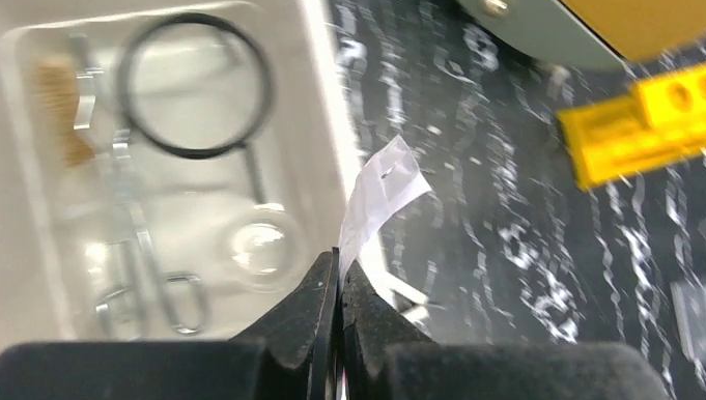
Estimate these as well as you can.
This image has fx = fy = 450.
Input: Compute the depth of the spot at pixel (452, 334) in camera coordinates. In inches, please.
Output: Maybe 15.7 in.
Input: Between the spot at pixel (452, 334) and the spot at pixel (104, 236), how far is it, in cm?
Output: That's roughly 30.0 cm.
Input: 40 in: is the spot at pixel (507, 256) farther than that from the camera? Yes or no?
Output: No
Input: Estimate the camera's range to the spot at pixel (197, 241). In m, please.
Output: Around 0.354 m.
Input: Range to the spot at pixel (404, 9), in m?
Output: The spot at pixel (404, 9) sits about 0.415 m away.
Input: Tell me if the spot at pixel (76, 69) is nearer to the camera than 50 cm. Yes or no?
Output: Yes
